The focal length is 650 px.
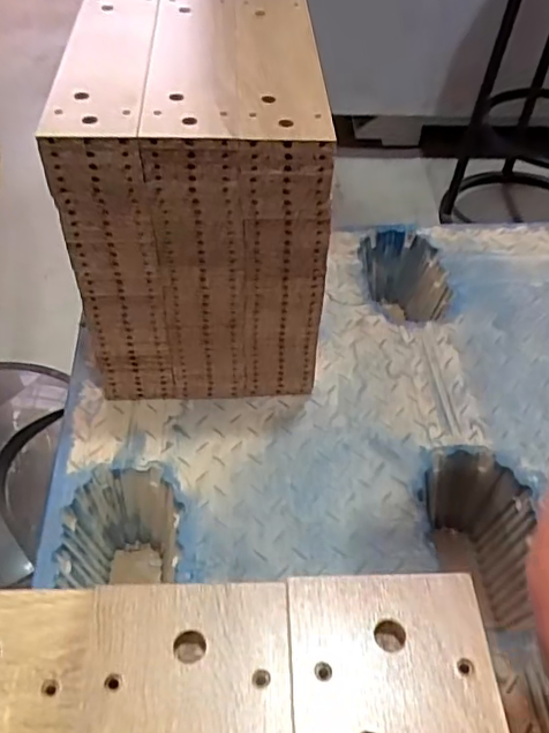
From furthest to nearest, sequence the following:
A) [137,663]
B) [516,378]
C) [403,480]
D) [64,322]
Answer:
[64,322] > [516,378] > [403,480] > [137,663]

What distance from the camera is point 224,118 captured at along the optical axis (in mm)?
599

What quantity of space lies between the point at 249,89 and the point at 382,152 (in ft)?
3.27

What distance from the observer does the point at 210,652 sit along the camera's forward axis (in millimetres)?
289

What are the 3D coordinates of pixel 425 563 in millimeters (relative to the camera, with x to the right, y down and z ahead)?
(161, 211, 691)

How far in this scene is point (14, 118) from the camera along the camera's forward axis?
4.842ft

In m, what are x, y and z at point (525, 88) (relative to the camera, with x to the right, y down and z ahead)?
(0.492, -0.545, 1.290)

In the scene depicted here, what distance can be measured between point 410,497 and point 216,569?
0.24m

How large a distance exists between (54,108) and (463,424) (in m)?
0.58

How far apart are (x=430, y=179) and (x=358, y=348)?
74.1cm

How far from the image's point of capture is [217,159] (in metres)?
0.60

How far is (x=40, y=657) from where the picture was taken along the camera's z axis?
0.28 meters

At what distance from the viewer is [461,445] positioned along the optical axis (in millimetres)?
804

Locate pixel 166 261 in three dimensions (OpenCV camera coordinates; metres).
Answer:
(-0.111, -0.109, 0.678)

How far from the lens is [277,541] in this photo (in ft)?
2.33

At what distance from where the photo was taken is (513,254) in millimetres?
1059

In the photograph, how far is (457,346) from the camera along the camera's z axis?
3.025ft

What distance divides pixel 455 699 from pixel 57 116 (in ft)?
1.82

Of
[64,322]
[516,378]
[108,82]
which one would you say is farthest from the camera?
[64,322]

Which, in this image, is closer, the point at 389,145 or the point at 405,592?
the point at 405,592

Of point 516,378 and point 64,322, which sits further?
point 64,322

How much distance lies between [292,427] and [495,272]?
441mm

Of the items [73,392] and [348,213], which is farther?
[348,213]
